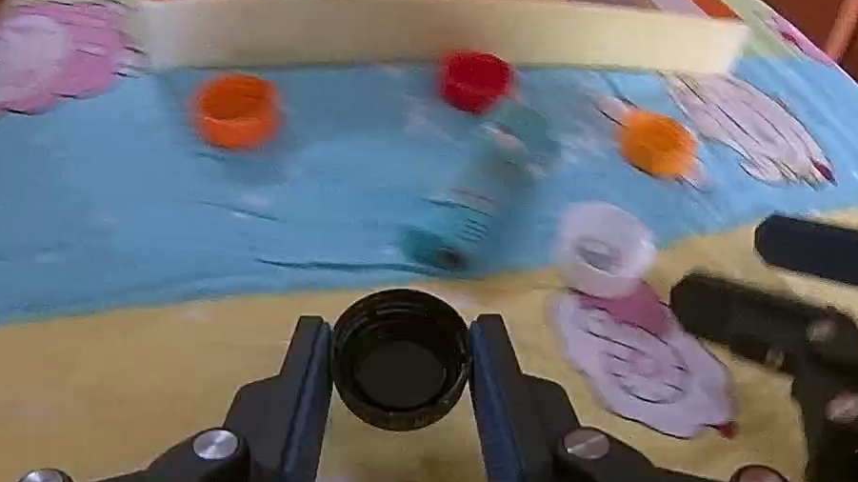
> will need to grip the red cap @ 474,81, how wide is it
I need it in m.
Approx. 0.029 m.
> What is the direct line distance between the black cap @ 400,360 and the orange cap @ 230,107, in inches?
Approx. 4.9 in.
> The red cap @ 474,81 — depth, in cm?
Approx. 23.8 cm.
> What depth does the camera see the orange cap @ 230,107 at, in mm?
Approx. 206 mm.
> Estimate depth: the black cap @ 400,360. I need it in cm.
Approx. 12.1 cm.
